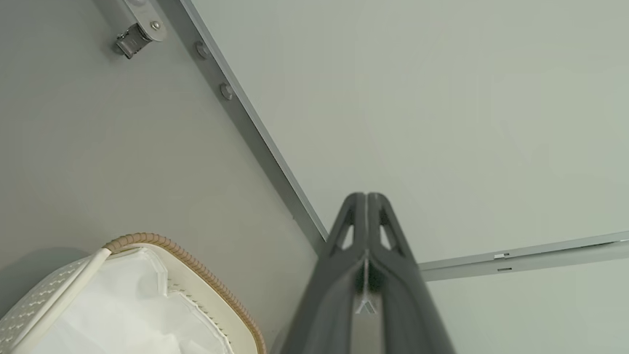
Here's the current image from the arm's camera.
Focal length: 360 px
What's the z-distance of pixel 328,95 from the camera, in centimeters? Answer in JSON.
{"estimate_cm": 69.4}
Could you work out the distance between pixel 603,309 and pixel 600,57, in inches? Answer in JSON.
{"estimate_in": 25.8}
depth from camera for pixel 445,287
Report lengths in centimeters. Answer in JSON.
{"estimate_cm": 89.6}
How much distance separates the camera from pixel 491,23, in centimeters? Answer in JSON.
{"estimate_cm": 54.2}
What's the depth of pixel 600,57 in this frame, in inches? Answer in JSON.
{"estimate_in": 20.1}
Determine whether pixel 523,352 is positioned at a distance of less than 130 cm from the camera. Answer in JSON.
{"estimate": true}
